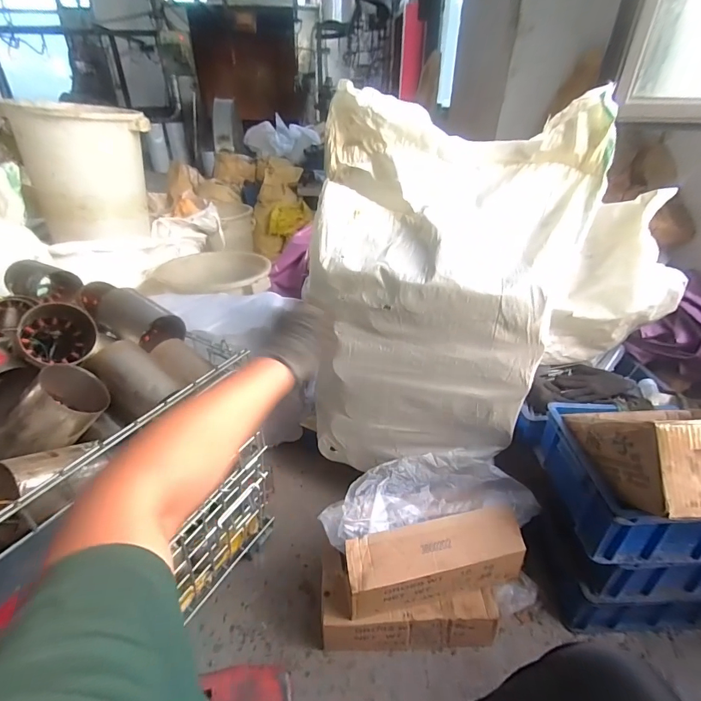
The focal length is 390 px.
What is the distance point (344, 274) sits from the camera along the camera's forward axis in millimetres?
840

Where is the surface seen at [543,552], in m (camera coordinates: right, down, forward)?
(0.481, 0.503, 0.980)

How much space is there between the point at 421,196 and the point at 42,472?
771 mm

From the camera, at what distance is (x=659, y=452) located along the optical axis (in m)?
0.595

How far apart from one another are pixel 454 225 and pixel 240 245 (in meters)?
1.768

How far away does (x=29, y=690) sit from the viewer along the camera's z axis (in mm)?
168

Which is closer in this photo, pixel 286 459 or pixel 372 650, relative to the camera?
pixel 372 650

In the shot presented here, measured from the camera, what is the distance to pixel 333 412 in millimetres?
1019

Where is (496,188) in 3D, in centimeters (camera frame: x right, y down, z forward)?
(29.7, -33.0, 80.3)

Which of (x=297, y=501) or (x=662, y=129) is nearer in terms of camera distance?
(x=297, y=501)

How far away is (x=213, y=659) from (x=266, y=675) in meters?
0.156

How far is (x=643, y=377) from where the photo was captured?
1056 mm

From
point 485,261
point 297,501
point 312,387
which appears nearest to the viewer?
point 485,261

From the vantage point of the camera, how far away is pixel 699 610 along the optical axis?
0.850 m

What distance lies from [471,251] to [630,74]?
0.672 metres

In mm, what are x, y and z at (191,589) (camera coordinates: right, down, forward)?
(-314, 472, 777)

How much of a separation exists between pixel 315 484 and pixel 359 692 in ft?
1.714

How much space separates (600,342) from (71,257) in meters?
1.633

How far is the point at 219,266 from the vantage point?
162.5cm

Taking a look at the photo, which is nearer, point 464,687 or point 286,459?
point 464,687

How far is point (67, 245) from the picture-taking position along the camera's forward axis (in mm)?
1335

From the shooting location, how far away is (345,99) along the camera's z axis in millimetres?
820

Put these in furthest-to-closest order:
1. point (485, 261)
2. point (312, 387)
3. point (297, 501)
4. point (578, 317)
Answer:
1. point (312, 387)
2. point (297, 501)
3. point (578, 317)
4. point (485, 261)
